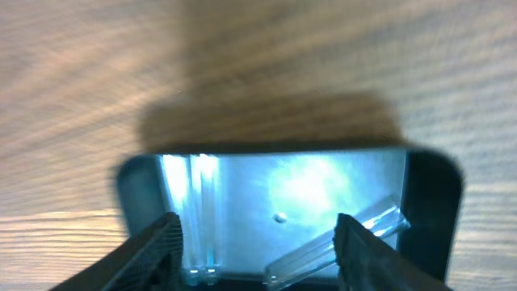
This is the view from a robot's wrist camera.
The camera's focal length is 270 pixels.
Query: Under 50mm from my fingertips to the tray at column 433, row 211?
Result: no
